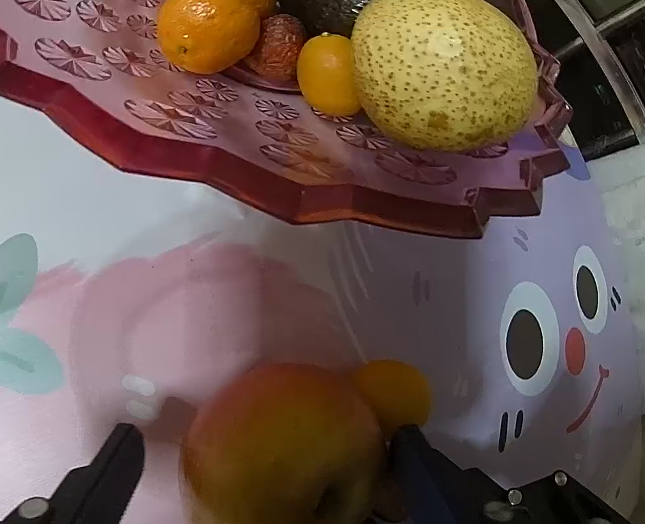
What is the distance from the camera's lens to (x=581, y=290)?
24.8cm

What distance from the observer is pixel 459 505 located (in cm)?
7.3

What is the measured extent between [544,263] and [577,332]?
0.196ft

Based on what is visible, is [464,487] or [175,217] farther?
[175,217]

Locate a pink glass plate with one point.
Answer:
(60,87)

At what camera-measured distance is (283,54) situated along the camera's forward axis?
0.148 meters

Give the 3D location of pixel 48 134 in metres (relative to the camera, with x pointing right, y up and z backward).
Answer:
(-0.106, 0.057, -0.125)

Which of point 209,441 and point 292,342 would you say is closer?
point 209,441

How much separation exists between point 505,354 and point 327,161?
0.148 metres

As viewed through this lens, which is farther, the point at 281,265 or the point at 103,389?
the point at 281,265

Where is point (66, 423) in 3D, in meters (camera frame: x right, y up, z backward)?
(-0.089, -0.054, -0.107)

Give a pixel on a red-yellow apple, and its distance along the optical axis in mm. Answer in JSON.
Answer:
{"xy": [284, 464], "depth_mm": 84}

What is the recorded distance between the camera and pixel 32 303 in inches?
4.39

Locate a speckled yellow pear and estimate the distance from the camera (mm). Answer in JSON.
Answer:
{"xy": [444, 68], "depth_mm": 99}

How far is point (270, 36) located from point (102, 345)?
137 mm

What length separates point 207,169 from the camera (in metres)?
0.078

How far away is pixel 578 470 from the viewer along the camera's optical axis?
0.219 meters

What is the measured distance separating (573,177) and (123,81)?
31.9cm

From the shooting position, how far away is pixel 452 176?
0.409 feet

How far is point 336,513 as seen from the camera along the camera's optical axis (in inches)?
3.65
